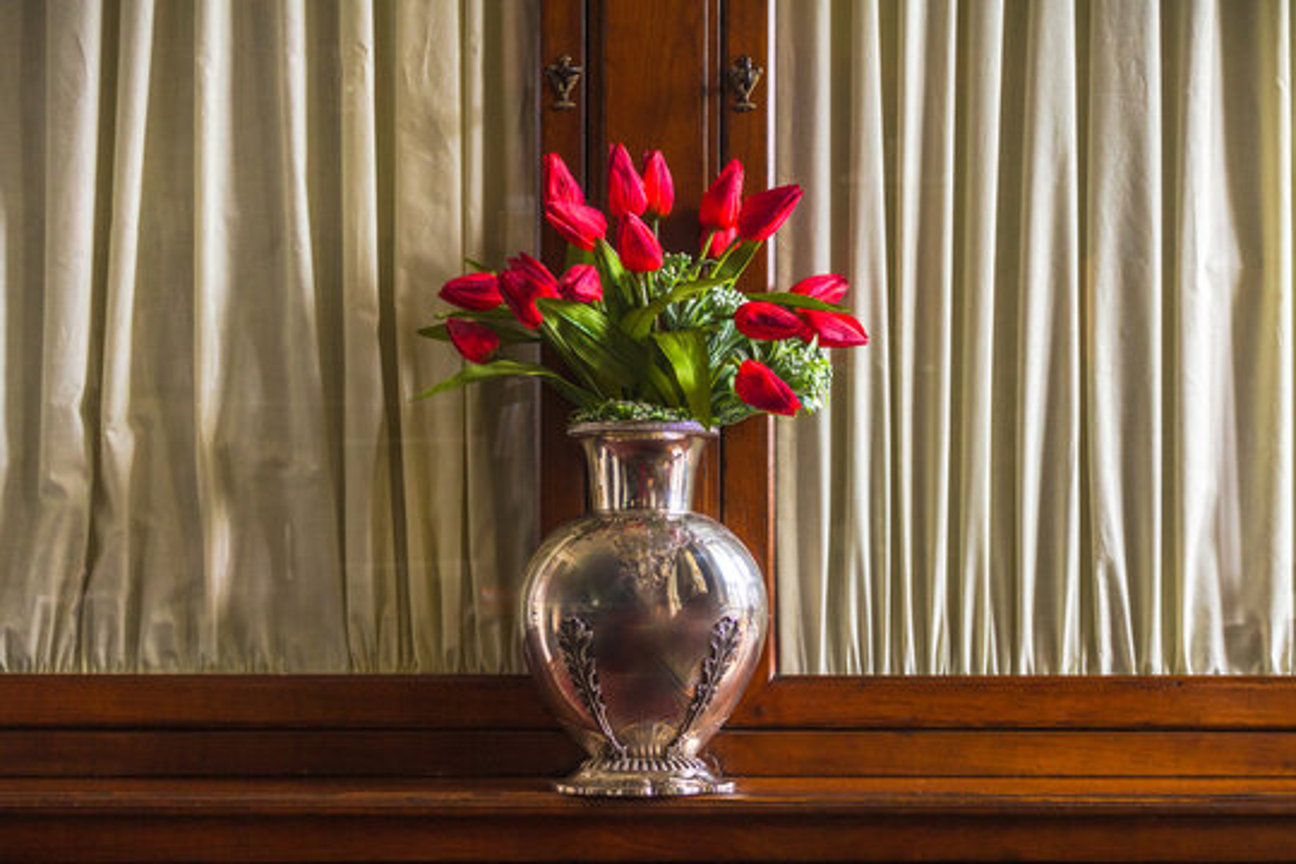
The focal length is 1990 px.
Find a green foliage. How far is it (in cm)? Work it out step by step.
Position in the image: (651, 342)
Edge pixels: (421, 332), (824, 351)
Size in pixels = √((824 - 421)² + (351 - 332)²) = 403 px
True size ≈ 33.0 cm
Distance from the camera = focal length · true size / size in pixels = 1990 · 33.0 / 403 = 163.0 cm
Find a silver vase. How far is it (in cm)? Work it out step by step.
Position in the image: (644, 615)
Edge pixels: (644, 423), (644, 793)
Size in pixels = 793 - 423 = 370 px
True size ≈ 29.2 cm
Distance from the camera = focal length · true size / size in pixels = 1990 · 29.2 / 370 = 157.0 cm
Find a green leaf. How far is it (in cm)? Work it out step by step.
Position in the image: (512, 370)
Edge pixels: (418, 394), (598, 399)
Size in pixels = √((598 - 418)² + (399 - 394)²) = 180 px
True size ≈ 14.9 cm
Distance from the camera = focal length · true size / size in pixels = 1990 · 14.9 / 180 = 164.7 cm
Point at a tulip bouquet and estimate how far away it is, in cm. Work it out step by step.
Position in the image: (651, 308)
Edge pixels: (445, 289), (862, 327)
Size in pixels = √((862 - 445)² + (327 - 289)²) = 419 px
True size ≈ 34.3 cm
Distance from the camera = focal length · true size / size in pixels = 1990 · 34.3 / 419 = 162.9 cm
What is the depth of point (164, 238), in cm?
176.0
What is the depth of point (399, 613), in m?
1.74
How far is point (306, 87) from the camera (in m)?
1.76
